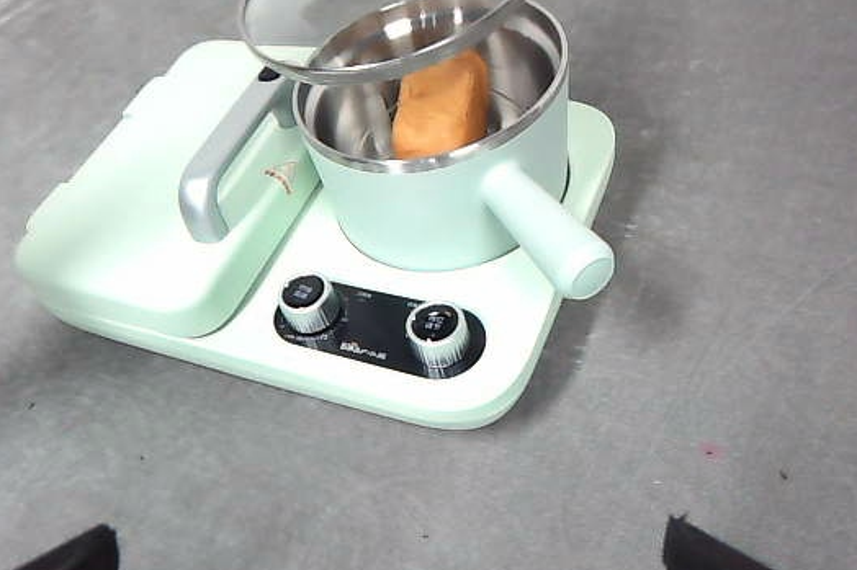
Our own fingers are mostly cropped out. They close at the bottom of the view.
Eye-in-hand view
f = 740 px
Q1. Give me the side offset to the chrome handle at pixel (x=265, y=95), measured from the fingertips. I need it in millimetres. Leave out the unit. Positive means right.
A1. -78

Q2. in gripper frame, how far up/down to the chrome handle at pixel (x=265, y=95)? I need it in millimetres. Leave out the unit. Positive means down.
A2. -65

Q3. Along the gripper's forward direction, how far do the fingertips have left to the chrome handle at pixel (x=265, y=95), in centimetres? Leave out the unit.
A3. 39.5

